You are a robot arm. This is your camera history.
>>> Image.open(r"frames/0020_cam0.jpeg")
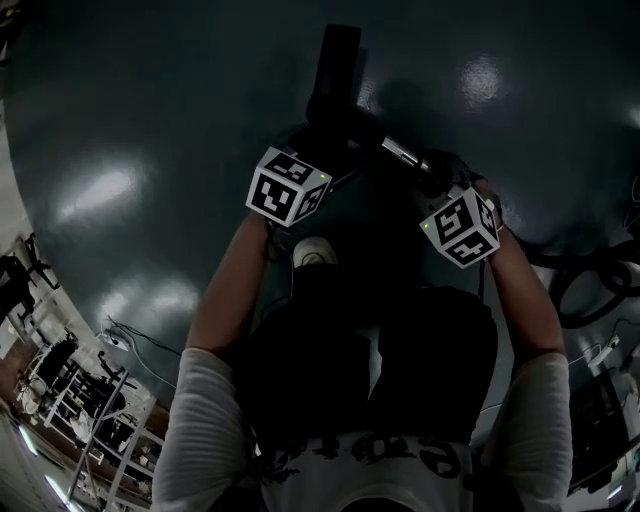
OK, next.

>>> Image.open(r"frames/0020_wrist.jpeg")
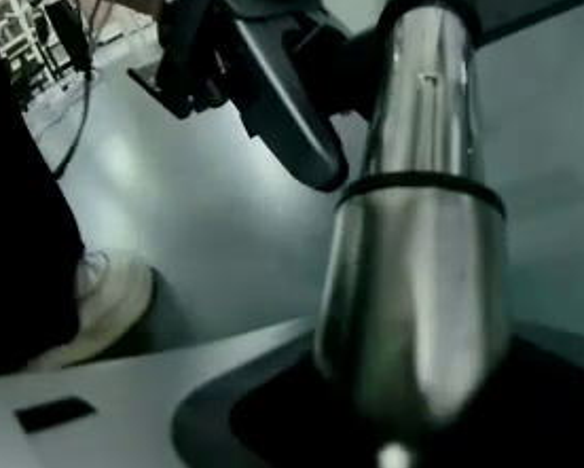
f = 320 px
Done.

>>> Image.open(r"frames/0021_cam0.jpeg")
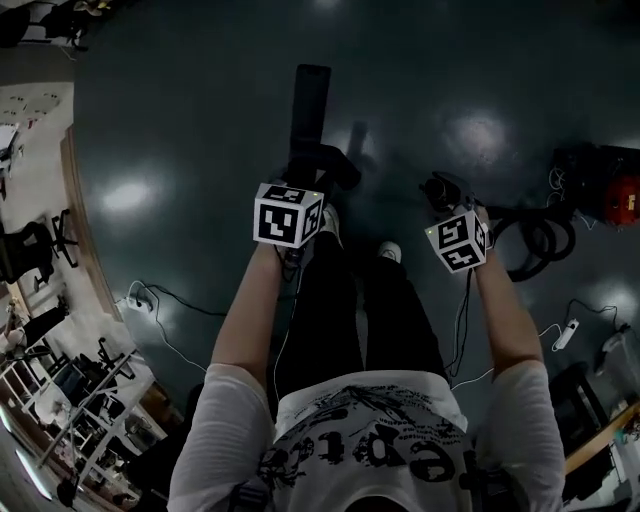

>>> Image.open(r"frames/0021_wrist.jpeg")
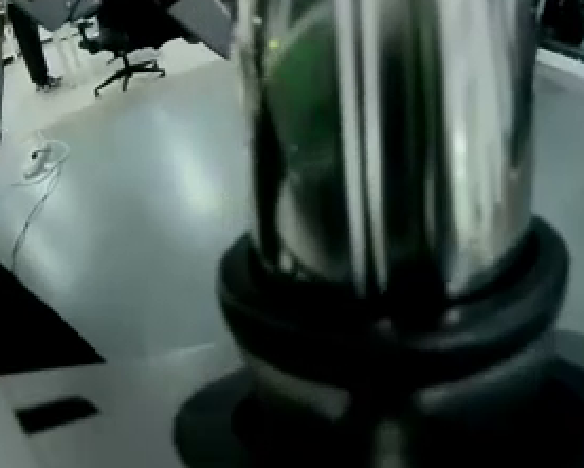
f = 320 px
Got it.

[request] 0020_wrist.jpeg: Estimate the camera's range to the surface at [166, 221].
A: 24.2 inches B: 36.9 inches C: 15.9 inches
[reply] C: 15.9 inches
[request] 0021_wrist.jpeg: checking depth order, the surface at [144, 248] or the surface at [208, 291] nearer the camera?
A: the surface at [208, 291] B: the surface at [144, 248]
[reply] A: the surface at [208, 291]
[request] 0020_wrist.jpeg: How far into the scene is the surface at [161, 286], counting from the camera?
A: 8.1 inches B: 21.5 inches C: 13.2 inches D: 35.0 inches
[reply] C: 13.2 inches
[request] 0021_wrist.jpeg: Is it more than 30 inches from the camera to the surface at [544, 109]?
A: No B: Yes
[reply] B: Yes
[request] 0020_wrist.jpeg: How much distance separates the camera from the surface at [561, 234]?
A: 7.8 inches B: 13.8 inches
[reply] A: 7.8 inches
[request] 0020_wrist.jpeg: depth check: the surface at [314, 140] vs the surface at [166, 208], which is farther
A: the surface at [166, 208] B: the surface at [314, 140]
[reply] A: the surface at [166, 208]
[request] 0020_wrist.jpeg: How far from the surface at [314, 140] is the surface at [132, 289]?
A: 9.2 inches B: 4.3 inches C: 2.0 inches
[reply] A: 9.2 inches
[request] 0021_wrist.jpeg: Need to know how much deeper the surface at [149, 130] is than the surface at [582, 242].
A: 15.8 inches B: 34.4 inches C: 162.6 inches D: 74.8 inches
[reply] B: 34.4 inches
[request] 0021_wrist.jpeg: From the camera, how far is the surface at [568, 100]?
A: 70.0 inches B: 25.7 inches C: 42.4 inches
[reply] C: 42.4 inches
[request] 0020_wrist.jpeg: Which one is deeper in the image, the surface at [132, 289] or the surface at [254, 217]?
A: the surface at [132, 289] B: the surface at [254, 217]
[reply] B: the surface at [254, 217]
